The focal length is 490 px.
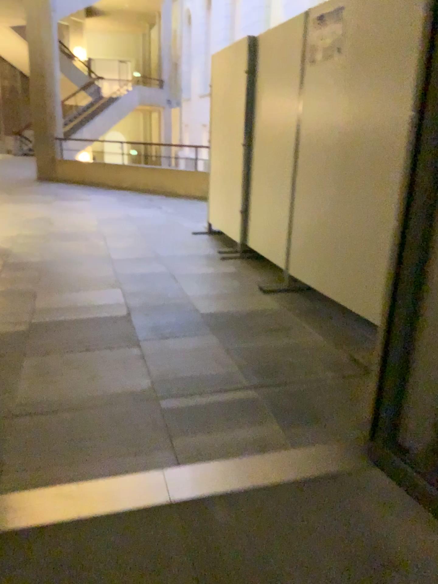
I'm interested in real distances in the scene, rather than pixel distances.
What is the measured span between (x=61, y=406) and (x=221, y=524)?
0.94m

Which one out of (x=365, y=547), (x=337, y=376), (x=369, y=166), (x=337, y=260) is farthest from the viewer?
(x=337, y=260)

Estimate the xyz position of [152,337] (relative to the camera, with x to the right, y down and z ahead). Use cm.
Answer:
(-38, 30, 283)

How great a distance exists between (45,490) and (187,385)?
0.84 metres

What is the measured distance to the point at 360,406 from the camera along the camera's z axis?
215 cm

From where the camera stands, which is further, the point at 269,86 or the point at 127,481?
the point at 269,86

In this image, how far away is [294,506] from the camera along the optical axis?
61.7 inches

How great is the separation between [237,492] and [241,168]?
350 cm

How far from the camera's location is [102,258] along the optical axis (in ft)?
14.8

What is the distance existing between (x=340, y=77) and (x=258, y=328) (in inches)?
62.4

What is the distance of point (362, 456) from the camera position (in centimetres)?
183

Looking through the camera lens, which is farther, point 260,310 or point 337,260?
point 260,310

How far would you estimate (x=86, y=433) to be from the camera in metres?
1.91

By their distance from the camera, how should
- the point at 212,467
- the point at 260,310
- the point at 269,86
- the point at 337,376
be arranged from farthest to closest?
the point at 269,86 → the point at 260,310 → the point at 337,376 → the point at 212,467

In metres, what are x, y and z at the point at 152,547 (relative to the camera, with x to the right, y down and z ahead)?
(-0.19, 0.75, 1.40)

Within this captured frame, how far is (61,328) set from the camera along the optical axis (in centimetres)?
292

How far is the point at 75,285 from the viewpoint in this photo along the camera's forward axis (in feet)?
12.2

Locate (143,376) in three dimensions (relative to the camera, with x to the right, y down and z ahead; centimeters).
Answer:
(-36, 44, 237)

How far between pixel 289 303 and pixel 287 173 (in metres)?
0.99

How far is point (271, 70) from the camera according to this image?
12.7 feet

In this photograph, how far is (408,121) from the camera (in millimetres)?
1744

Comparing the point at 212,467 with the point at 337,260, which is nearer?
the point at 212,467

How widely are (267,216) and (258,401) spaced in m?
2.25
